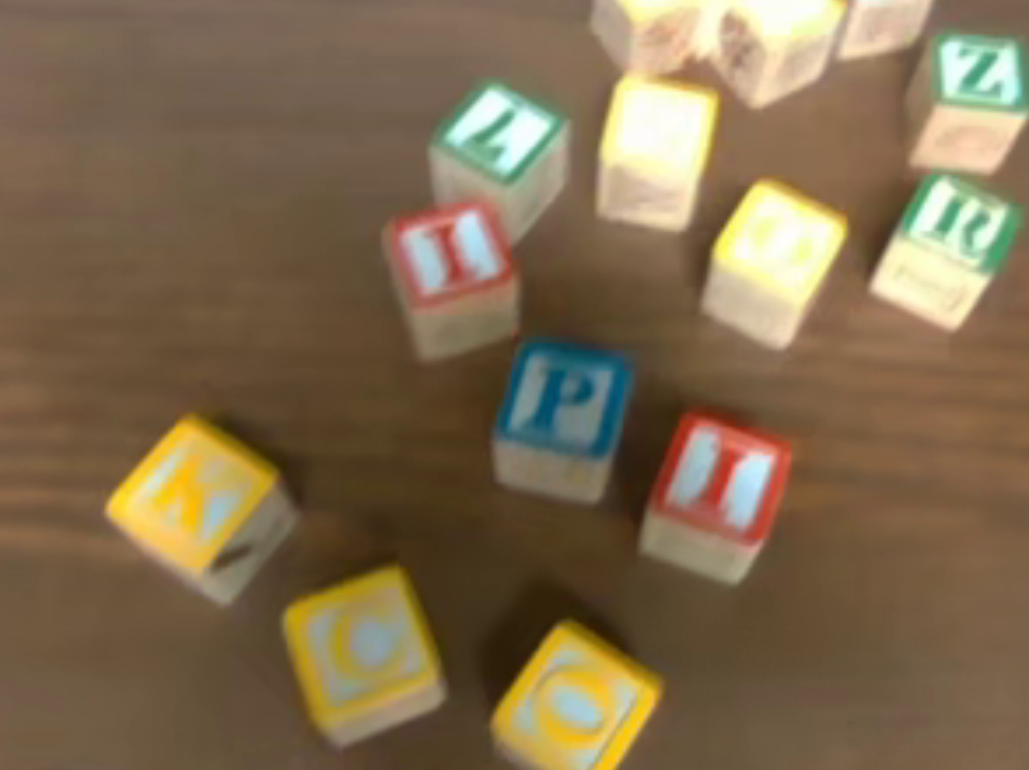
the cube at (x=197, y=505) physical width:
3.9cm
